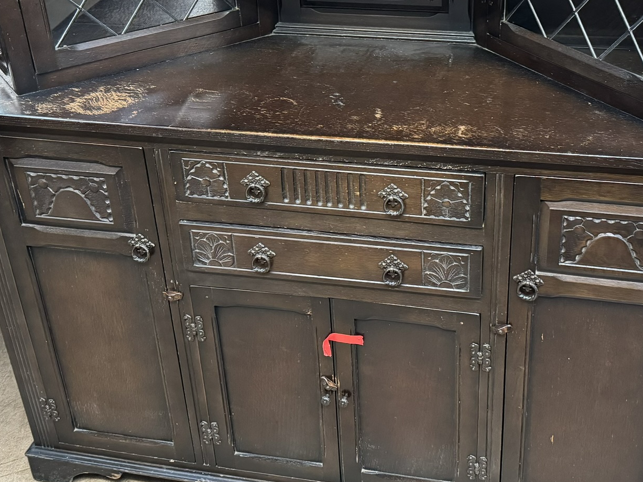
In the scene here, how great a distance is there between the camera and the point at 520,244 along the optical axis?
70.6 inches

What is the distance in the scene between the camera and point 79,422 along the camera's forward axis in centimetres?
240

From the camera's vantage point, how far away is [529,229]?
1.77 metres

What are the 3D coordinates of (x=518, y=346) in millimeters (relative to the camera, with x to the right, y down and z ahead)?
(438, 233, 1931)

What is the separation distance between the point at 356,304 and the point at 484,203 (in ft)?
1.33

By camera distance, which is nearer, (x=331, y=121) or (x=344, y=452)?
(x=331, y=121)

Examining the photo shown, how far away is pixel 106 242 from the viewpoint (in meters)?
2.04

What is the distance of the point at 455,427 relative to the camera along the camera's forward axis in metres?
2.10

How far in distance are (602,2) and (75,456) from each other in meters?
1.81

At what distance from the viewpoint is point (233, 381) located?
2.20 meters

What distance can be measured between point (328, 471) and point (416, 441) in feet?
0.88

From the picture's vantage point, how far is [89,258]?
6.88ft

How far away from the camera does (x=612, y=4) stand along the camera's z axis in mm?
1743

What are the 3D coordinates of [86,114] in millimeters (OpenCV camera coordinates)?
(-522, -280, 1897)

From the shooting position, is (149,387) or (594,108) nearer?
(594,108)

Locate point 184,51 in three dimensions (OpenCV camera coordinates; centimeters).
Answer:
(-35, -49, 218)

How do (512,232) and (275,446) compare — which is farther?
(275,446)

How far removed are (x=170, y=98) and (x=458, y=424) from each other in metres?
1.03

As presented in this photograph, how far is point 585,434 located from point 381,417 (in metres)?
0.48

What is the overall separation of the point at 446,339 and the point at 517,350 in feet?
0.53

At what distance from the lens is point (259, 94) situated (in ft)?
6.45
